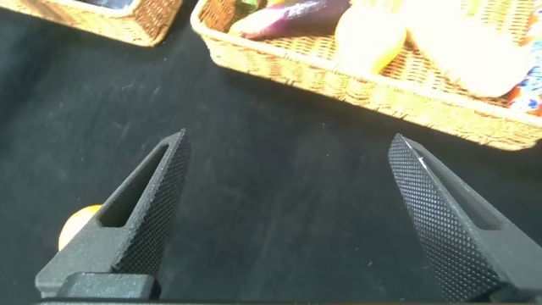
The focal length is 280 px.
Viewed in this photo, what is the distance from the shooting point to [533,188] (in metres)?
0.279

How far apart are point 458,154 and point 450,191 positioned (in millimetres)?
253

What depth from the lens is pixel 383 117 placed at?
32.5 cm

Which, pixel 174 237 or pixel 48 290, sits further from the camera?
pixel 174 237

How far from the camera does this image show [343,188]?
31.1 centimetres

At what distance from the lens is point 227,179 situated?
13.33 inches

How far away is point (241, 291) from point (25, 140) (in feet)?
1.306

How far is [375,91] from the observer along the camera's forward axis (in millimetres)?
292

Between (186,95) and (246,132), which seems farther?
(186,95)

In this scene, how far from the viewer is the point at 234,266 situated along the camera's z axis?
30.8 cm

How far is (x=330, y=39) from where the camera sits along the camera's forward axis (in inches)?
14.10

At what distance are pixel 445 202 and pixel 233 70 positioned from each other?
0.338 m

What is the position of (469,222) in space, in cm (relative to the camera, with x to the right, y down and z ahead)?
(5.9, 2.0, 8.0)

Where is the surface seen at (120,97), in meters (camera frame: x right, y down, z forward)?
(-0.219, -0.085, 0.403)

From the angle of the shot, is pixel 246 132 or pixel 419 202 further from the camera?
pixel 246 132

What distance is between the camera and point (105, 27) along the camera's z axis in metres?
0.410

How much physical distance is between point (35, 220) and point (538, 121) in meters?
0.579
